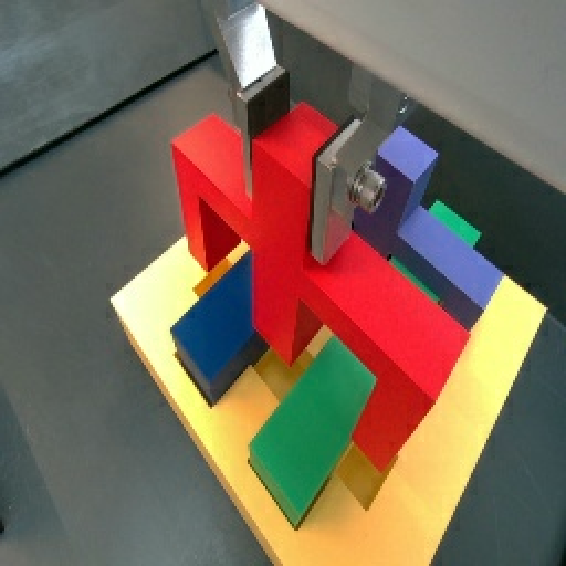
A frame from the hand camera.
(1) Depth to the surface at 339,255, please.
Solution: About 14.9 cm.
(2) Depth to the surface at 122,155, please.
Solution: About 39.4 cm.
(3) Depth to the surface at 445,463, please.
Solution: About 20.5 cm.
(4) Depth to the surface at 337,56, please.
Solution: About 38.6 cm.
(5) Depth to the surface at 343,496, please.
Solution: About 19.5 cm.
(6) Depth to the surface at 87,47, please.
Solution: About 40.6 cm.
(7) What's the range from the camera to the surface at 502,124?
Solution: Approximately 6.3 cm.
